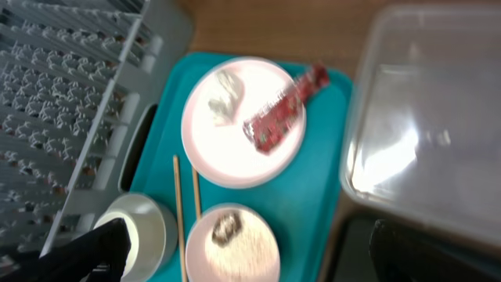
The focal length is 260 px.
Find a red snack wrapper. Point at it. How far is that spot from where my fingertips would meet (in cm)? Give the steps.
Where the fingertips would meet: at (247, 233), depth ~ 9.5 cm
Red snack wrapper: at (267, 128), depth ~ 32.8 cm
Forward = object depth - fingertip depth = 32.8 - 9.5 = 23.3 cm
Right of the fingertips ~ 2.5 cm
Down from the fingertips ~ -5.0 cm
Distance = sqrt(forward**2 + right**2 + down**2) = sqrt(23.3**2 + 2.5**2 + (-5.0)**2) = 24.0 cm
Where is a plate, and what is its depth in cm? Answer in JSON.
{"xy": [237, 168], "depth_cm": 36.3}
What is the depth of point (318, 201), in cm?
32.1
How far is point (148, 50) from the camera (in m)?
0.383
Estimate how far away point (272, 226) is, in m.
0.335
